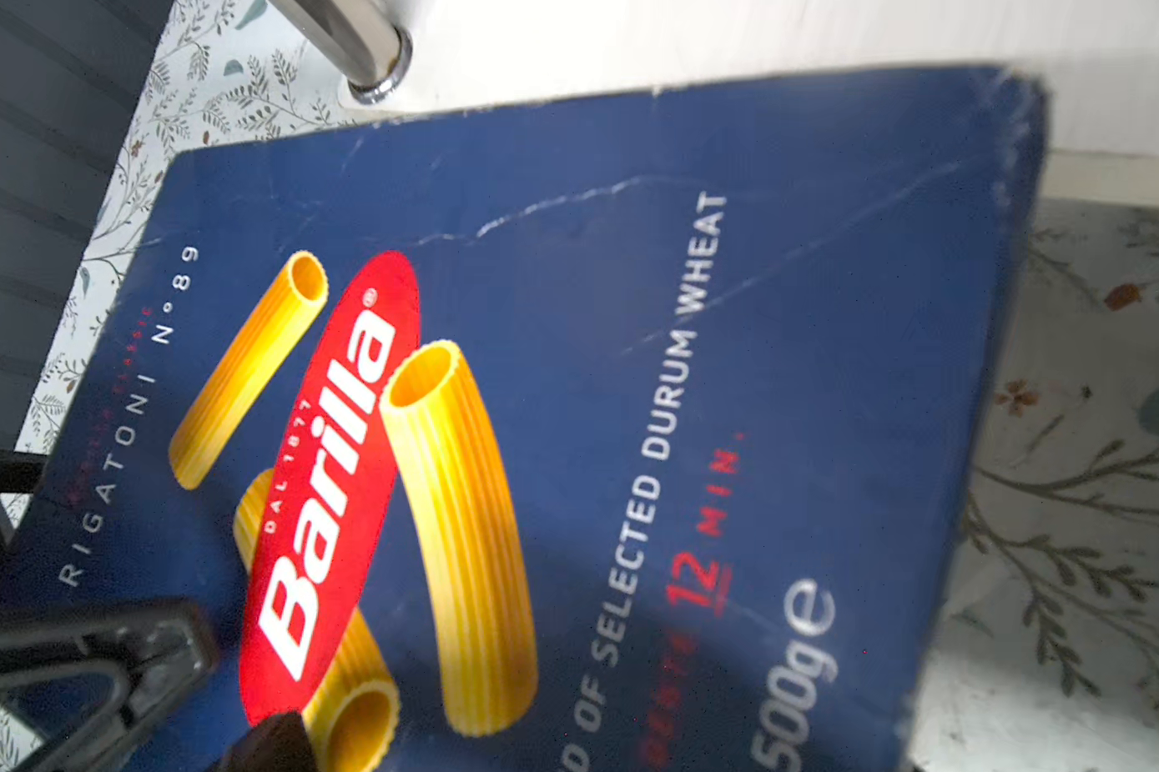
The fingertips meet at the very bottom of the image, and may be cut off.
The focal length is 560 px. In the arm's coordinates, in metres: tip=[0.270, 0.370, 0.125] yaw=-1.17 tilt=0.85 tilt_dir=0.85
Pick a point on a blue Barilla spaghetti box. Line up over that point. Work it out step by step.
Blue Barilla spaghetti box: at (530, 393)
Going straight down, the gripper lands at: (559, 747)
Gap right in the image ≈ 0.006 m (measured parallel to the ground, though from here the point appears left of the landing spot)
Gap up in the image ≈ 0.052 m
Image right, in the arm's axes = (cos(yaw), sin(yaw)) = (cos(-1.17), sin(-1.17)) = (0.390, -0.921)
Image up, in the arm's axes = (-sin(yaw), cos(yaw)) = (0.921, 0.390)
Move = gap right * image right + gap up * image up = 0.006 * (0.390, -0.921) + 0.052 * (0.921, 0.390) = (0.050, 0.015) m
Target = tip + move = (0.270, 0.370) + (0.050, 0.015) = (0.320, 0.385) m
Length of the move = sqrt(0.050^2 + 0.015^2) = 0.052 m
Lined up already (within 0.02 m)? 0.052 >= 0.02, so no
